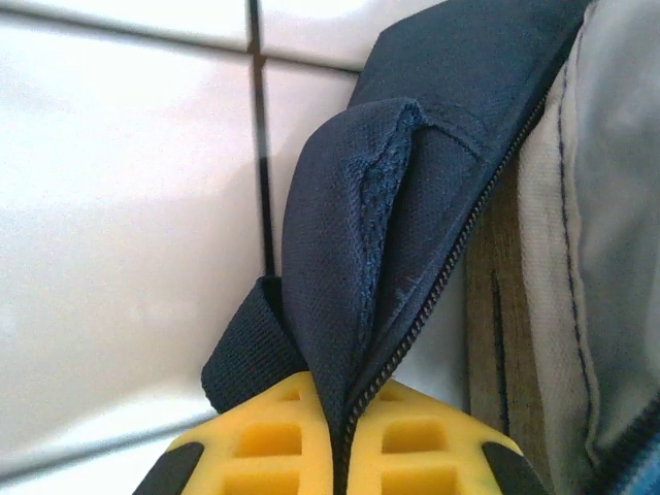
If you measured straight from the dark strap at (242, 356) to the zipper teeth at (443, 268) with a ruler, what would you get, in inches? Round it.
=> 2 inches
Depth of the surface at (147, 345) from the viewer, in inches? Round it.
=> 4 inches
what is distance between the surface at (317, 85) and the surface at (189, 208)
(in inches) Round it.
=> 2 inches
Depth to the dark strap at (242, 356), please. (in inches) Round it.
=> 4 inches
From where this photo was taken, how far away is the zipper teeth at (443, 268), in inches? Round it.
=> 3 inches
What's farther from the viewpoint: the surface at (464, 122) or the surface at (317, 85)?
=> the surface at (317, 85)
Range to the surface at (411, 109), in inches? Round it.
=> 3 inches
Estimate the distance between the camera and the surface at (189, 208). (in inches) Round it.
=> 4 inches
